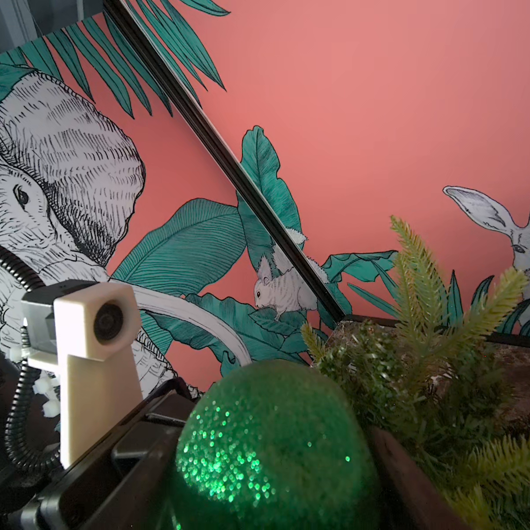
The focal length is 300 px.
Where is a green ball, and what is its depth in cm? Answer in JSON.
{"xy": [273, 457], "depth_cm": 6.6}
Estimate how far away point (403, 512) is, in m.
0.065
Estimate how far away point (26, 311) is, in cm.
13.8
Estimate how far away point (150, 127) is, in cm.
68.7
